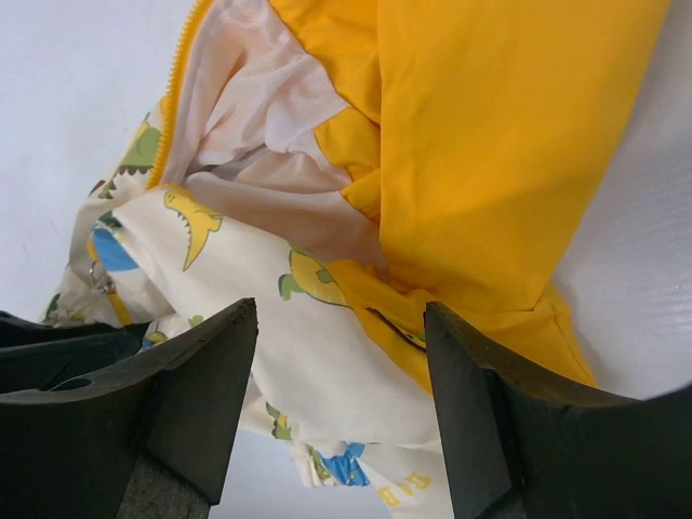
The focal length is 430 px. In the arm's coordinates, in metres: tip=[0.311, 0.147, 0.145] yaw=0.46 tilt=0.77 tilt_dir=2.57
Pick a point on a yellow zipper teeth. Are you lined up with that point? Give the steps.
Yellow zipper teeth: pixel (171, 100)
Going straight down, the gripper lands at: (416, 260)
Offset right in the image ~ -0.122 m
Offset up in the image ~ 0.082 m
Image right, in the arm's axes = (cos(yaw), sin(yaw)) = (cos(0.46), sin(0.46)) = (0.896, 0.444)
Image up, in the arm's axes = (-sin(yaw), cos(yaw)) = (-0.444, 0.896)
Move = offset right * image right + offset up * image up = -0.122 * (0.896, 0.444) + 0.082 * (-0.444, 0.896) = (-0.146, 0.019) m
Target = tip + move = (0.311, 0.147) + (-0.146, 0.019) = (0.165, 0.166) m
Distance to move = sqrt((-0.146)**2 + 0.019**2) = 0.147 m
Lined up (within 0.02 m)? 0.147 >= 0.02, so no
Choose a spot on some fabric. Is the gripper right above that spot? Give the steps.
Fabric: pixel (347, 167)
Going straight down, the gripper lands at: (416, 260)
Offset right in the image ~ -0.036 m
Offset up in the image ~ 0.048 m
Image right, in the arm's axes = (cos(yaw), sin(yaw)) = (cos(0.46), sin(0.46)) = (0.896, 0.444)
Image up, in the arm's axes = (-sin(yaw), cos(yaw)) = (-0.444, 0.896)
Move = offset right * image right + offset up * image up = -0.036 * (0.896, 0.444) + 0.048 * (-0.444, 0.896) = (-0.054, 0.027) m
Target = tip + move = (0.311, 0.147) + (-0.054, 0.027) = (0.257, 0.174) m
Distance to move = sqrt((-0.054)**2 + 0.027**2) = 0.060 m
Lined up (within 0.02 m)? 0.060 >= 0.02, so no
